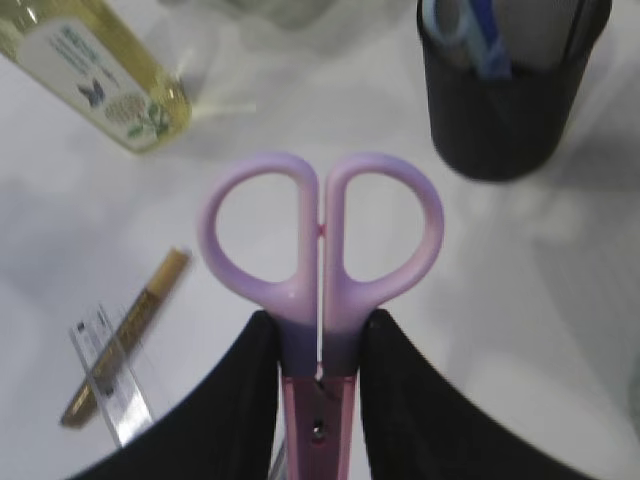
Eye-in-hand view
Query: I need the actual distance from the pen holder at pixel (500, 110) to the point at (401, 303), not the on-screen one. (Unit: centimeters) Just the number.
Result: 12.7
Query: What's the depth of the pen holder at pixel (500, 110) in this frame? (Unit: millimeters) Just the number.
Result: 228
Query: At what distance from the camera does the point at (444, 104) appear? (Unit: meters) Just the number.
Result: 0.252
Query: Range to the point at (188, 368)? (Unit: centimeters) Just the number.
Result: 32.1
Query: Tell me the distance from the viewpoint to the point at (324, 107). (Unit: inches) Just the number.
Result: 14.0
